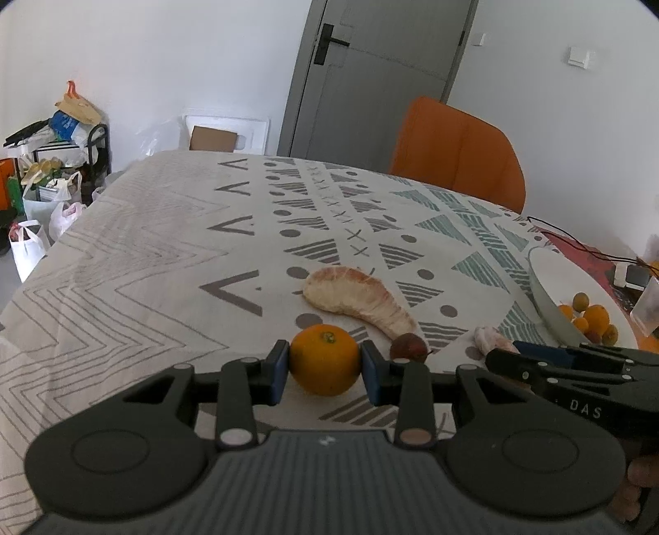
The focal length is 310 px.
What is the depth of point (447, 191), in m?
0.524
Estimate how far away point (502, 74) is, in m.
1.059
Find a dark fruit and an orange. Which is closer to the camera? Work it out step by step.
Dark fruit: at (408, 346), depth ~ 18.7 cm
Orange: at (323, 357), depth ~ 13.6 cm
Comparison: 13.6 < 18.7
Closer: orange
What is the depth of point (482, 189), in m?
0.801
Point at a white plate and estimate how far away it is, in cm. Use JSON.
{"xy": [557, 277], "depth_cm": 33.6}
